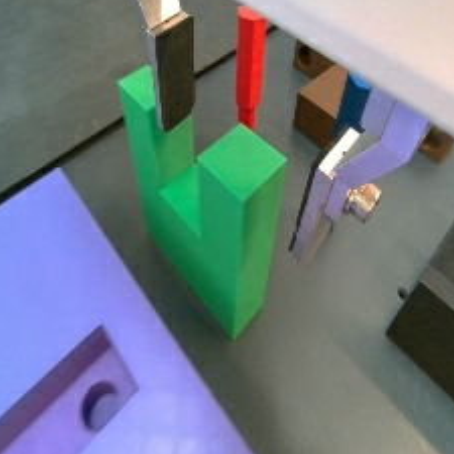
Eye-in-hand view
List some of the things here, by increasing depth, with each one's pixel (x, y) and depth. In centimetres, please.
green U-shaped block: [214, 214]; 15.8 cm
red plastic peg: [251, 25]; 22.1 cm
brown block: [317, 103]; 29.1 cm
brown block: [309, 61]; 37.4 cm

